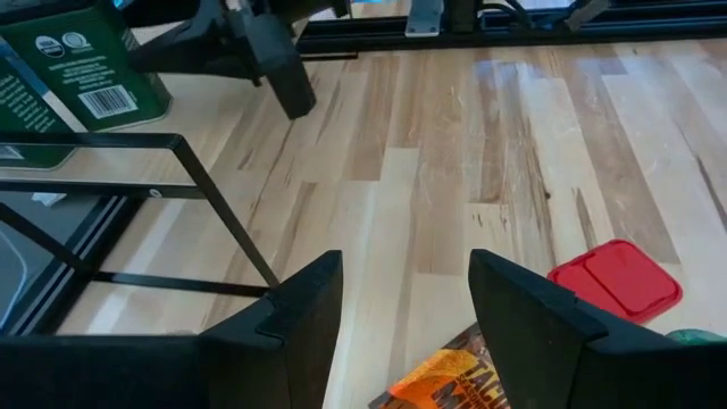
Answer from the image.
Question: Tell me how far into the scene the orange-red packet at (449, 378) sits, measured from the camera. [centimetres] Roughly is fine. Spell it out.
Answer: twenty-five centimetres

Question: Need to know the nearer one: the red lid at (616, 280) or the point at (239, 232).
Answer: the red lid at (616, 280)

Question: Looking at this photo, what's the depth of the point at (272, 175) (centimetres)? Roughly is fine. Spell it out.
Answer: forty-three centimetres

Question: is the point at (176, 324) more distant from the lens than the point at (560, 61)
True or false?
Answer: false

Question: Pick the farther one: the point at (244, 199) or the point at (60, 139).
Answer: the point at (244, 199)

